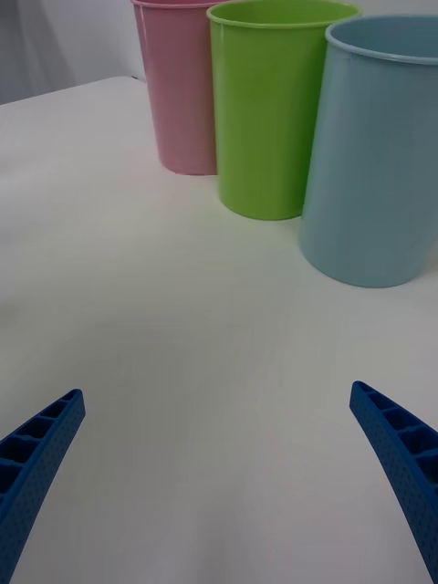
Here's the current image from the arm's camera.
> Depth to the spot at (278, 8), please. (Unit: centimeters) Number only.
44.2
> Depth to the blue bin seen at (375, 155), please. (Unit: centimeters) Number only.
29.7
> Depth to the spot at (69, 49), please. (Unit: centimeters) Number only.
115.4
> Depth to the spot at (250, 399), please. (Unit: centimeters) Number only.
30.9
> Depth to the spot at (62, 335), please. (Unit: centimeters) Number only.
36.2
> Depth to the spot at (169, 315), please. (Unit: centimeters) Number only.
37.6
